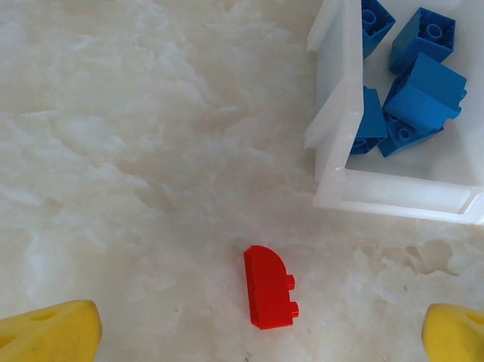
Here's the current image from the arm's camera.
To get the red lego at (272, 309) onto the blue brick at (428, 33), is the required image direction down or up?
Answer: up
Seen in the photo, is the red lego at (272, 309) positioned left or right of the blue brick at (428, 33)?
Answer: left
